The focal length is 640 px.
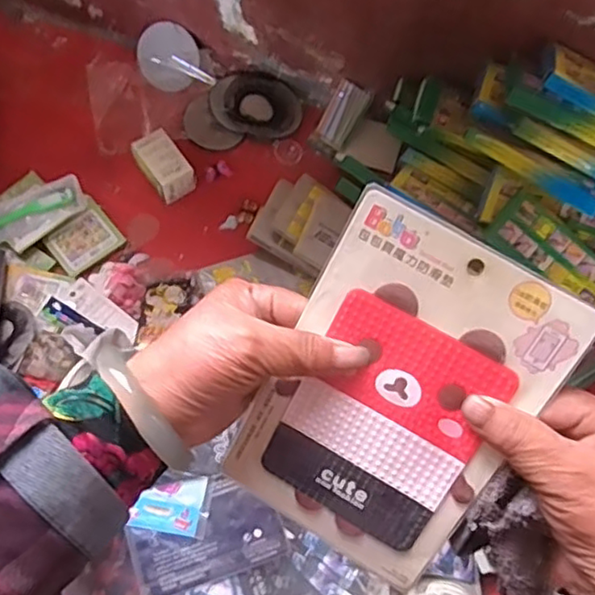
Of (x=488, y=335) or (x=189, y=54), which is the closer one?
(x=488, y=335)

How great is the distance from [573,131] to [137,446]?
2.210ft

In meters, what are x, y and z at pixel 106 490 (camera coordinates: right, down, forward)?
(-0.089, 0.091, 0.290)

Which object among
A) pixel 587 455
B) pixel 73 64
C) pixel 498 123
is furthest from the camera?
pixel 73 64

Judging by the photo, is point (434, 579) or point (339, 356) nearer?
point (339, 356)

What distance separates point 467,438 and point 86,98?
848mm

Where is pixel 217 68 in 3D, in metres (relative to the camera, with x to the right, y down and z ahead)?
(-0.122, -0.343, 0.987)

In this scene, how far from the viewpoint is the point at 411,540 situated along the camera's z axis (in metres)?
0.328

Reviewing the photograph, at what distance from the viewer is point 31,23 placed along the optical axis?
1.017 metres

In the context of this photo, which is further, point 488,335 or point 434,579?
point 434,579

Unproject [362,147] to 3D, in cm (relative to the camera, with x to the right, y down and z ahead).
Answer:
(9.6, -22.0, 96.8)

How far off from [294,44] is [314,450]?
0.725 metres

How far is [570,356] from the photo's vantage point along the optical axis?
291 millimetres

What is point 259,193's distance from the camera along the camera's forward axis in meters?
0.935

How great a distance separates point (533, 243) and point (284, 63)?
44.6 cm

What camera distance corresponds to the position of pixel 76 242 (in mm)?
873

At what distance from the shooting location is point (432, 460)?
1.040ft

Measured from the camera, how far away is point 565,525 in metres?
0.270

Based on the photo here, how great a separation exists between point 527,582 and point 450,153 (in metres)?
0.678

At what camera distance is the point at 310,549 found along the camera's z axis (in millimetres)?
694

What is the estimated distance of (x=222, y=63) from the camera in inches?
38.75

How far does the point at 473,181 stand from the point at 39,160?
61.1 centimetres

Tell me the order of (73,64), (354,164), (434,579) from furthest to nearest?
1. (73,64)
2. (354,164)
3. (434,579)
